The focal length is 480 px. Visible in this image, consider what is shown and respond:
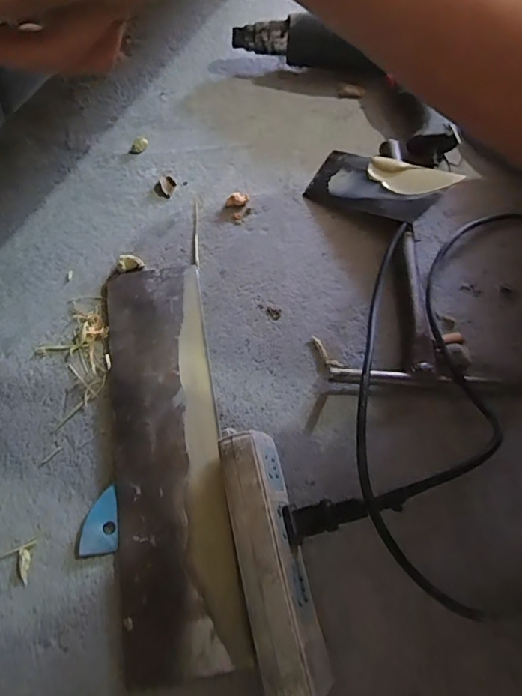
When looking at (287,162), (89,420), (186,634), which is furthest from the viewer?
(287,162)

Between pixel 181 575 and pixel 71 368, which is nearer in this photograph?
pixel 181 575

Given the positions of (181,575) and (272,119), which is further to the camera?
(272,119)

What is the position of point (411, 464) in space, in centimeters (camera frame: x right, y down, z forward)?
(11.1, 8.5, 36.6)

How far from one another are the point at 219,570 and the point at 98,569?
9.2cm

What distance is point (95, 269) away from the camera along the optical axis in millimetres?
474

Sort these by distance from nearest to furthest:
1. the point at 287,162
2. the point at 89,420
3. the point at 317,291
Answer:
the point at 89,420
the point at 317,291
the point at 287,162

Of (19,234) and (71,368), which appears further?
(19,234)

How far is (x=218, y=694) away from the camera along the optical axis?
1.156 feet

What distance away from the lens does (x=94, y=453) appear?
0.41 metres

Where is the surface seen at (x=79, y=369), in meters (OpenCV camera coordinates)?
(-0.166, 0.019, 0.433)

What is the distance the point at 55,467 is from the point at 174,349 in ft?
0.46

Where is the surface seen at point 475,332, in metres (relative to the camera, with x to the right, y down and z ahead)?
(0.200, -0.016, 0.457)

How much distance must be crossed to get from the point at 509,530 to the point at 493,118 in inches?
11.76

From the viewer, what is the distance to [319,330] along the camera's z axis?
455 millimetres

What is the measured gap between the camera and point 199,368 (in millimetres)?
435

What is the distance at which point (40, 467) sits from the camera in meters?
0.40

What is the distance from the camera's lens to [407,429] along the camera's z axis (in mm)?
411

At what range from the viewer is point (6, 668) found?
35.1cm

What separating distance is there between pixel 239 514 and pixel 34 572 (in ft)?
0.56

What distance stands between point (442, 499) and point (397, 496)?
83 mm

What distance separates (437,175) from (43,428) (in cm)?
44.9

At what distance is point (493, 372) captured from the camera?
17.00 inches
